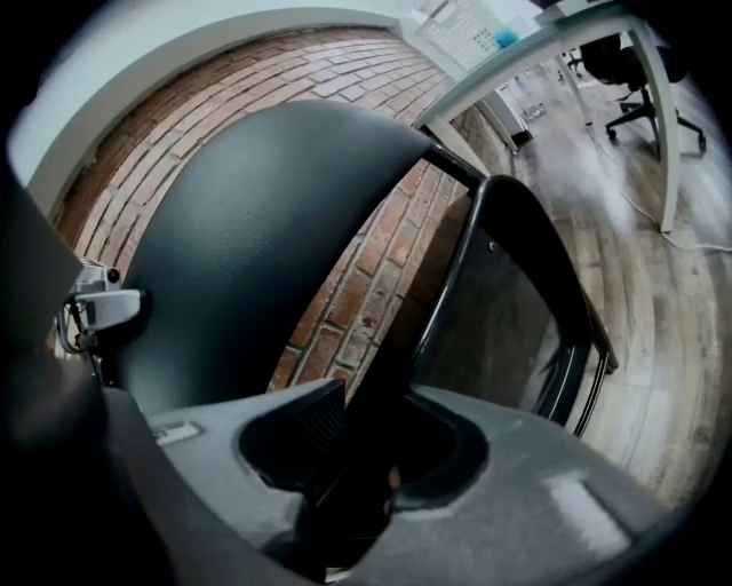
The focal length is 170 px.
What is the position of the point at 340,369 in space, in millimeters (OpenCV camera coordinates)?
(-57, 148, 318)

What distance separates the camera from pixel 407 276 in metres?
0.40

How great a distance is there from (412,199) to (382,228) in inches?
5.37

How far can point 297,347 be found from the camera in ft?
0.94

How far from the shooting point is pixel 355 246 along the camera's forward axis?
337 millimetres

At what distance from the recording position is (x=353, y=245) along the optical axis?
1.101ft

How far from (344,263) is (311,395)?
11.15 inches

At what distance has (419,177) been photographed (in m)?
0.42

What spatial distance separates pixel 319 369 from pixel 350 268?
0.661ft

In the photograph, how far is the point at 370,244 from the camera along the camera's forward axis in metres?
0.35

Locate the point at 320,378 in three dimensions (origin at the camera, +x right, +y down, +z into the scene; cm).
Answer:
(-9.2, 16.1, 30.1)

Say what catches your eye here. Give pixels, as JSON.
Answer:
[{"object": "pale label", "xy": [175, 434]}, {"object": "backrest", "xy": [230, 230]}]

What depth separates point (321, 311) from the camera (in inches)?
12.03

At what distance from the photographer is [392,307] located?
37.5 cm
